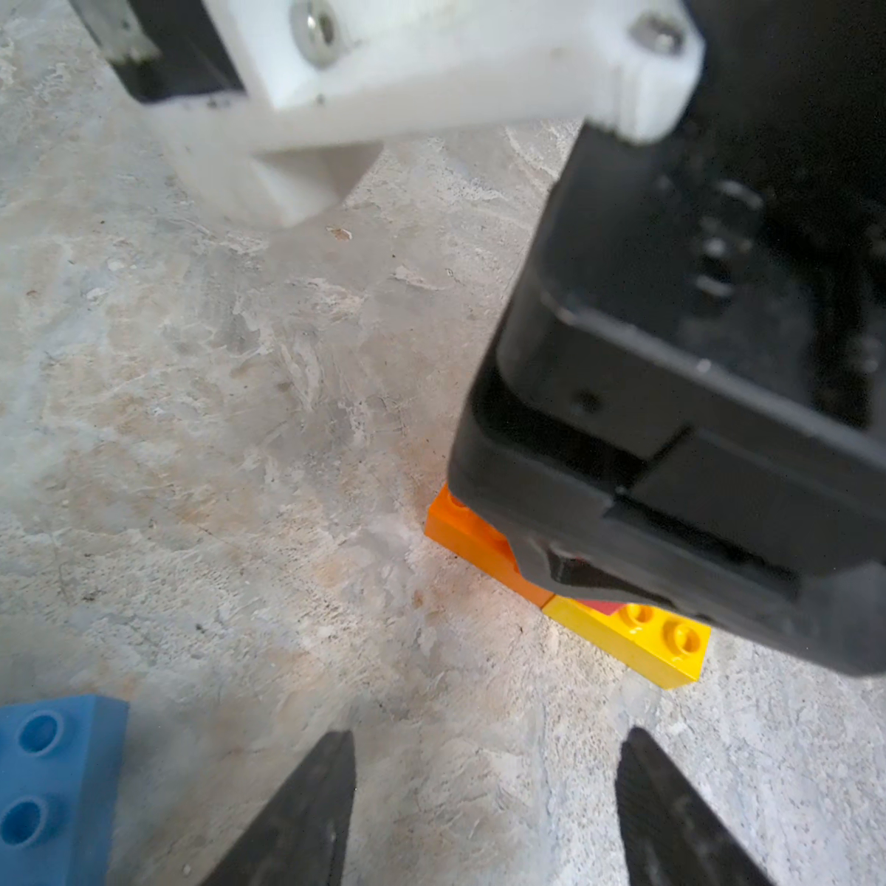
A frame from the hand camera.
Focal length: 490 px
The lateral correction needed for the blue brick is to the left.
In the pointing direction, the distance still to close between the jaws and the blue brick is 0.6 cm.
